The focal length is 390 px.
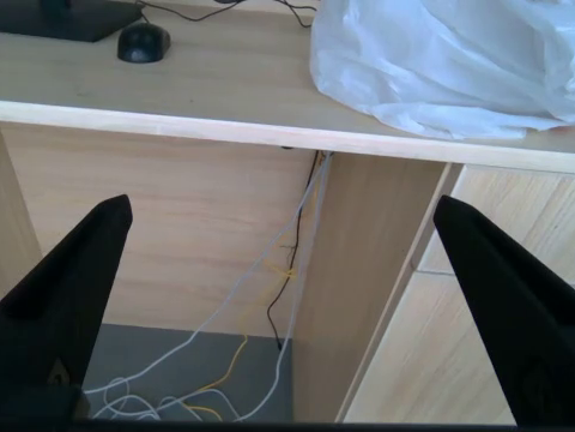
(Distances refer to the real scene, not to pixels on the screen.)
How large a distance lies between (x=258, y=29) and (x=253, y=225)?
47.5cm

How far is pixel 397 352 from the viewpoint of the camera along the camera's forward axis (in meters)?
0.508

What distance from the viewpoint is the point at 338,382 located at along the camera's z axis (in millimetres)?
641

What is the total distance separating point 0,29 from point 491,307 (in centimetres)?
59.9

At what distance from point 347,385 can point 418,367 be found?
4.64 inches

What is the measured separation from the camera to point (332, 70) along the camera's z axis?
1.220 ft

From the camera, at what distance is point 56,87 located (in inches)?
13.40

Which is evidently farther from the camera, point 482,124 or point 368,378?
point 368,378

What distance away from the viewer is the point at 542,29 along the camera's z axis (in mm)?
254

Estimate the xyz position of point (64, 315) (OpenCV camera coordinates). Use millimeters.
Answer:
(-47, 21, 78)

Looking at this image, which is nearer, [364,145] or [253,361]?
[364,145]

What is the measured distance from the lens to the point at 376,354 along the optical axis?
1.681 ft

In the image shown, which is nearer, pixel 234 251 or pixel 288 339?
pixel 234 251

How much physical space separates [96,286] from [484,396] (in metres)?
0.622

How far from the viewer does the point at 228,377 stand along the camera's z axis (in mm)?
1077

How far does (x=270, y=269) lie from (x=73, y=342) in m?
0.947

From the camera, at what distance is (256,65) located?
452 mm

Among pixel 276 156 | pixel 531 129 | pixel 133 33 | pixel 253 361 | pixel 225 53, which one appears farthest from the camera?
pixel 253 361

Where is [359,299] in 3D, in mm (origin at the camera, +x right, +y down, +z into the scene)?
(104, 123, 577)

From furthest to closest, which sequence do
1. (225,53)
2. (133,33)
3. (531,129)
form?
1. (225,53)
2. (133,33)
3. (531,129)

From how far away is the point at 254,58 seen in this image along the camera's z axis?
473mm

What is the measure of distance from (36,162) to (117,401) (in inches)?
25.61

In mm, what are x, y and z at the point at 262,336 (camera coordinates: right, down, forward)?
(-78, 370, 1177)
